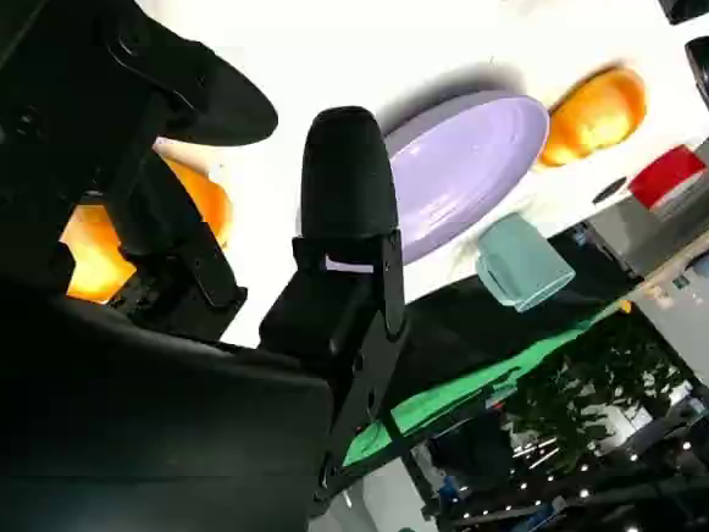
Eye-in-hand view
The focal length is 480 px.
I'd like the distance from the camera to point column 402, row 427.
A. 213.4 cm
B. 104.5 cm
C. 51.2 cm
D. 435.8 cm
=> B
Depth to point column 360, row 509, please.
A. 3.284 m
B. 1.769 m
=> B
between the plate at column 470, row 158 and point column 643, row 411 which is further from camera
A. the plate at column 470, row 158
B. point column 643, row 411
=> B
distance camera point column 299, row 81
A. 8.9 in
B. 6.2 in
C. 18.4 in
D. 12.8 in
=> A
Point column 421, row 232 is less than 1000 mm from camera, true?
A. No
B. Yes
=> B
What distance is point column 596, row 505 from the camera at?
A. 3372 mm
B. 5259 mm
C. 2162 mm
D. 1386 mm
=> B
